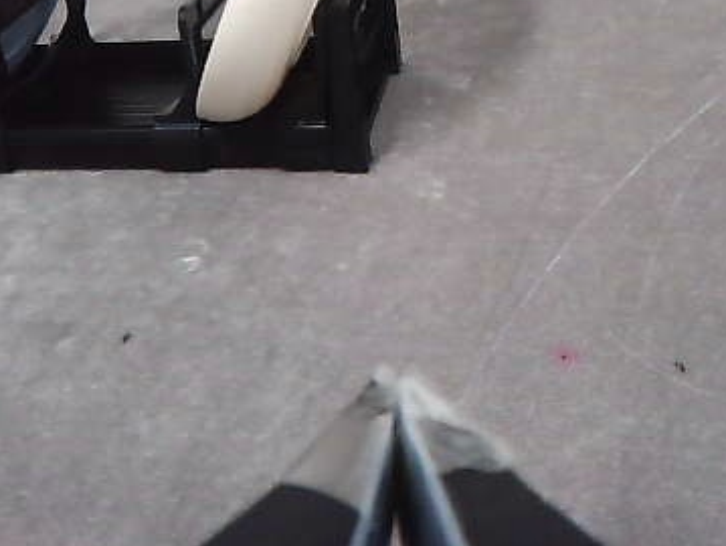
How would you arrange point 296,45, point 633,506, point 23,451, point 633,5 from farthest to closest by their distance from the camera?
point 633,5 → point 296,45 → point 23,451 → point 633,506

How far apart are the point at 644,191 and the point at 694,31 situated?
171 mm

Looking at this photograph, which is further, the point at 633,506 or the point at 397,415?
the point at 633,506

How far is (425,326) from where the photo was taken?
0.330 metres

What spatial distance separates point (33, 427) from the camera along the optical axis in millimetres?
313

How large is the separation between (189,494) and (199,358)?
0.199ft

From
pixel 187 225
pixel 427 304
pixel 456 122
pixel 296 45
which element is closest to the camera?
pixel 427 304

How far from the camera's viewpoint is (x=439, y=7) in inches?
22.61

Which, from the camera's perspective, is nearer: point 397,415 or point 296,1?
point 397,415

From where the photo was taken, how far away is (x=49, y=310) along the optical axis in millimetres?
364

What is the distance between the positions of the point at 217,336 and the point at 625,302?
0.490 ft

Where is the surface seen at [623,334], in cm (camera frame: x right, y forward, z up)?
(9.0, 31.4, -2.1)

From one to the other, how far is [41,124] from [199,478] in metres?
0.256

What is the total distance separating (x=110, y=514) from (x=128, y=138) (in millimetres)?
212

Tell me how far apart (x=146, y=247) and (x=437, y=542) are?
31.4 cm

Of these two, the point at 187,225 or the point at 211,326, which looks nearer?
the point at 211,326

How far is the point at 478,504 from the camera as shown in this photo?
9.3cm

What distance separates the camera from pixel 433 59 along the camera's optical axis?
0.511m

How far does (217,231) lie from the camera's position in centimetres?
39.5

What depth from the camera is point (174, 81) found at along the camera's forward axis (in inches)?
20.42

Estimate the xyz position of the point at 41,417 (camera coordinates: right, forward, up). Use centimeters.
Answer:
(-10.8, 31.7, -4.9)

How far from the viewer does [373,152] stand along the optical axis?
1.428 feet

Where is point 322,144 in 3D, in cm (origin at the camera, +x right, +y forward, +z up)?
(-1.9, 41.9, 5.9)
